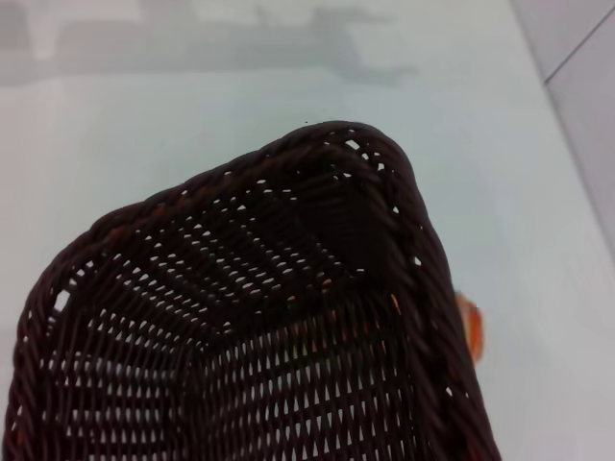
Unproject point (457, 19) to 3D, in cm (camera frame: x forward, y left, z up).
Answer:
(64.3, -15.8, 23.3)

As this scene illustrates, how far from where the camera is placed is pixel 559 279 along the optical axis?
0.52 meters

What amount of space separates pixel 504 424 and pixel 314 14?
406 millimetres

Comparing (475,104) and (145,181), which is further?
(475,104)

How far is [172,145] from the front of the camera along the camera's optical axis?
0.46 meters

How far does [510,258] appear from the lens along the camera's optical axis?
50.3cm

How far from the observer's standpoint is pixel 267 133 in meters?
0.49

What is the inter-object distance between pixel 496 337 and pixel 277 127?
0.25 meters

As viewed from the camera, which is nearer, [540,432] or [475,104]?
[540,432]

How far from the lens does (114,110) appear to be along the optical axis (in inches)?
18.00

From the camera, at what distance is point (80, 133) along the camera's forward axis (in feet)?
1.44

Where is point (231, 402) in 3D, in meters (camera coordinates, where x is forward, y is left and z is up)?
(0.356, 0.051, -0.104)

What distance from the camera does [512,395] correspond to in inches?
17.61

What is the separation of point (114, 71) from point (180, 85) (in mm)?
51

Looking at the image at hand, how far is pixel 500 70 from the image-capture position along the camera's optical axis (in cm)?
63.1

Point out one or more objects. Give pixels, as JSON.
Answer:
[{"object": "long bread", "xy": [470, 327]}, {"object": "basket", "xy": [317, 250]}]

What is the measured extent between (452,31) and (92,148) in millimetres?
397
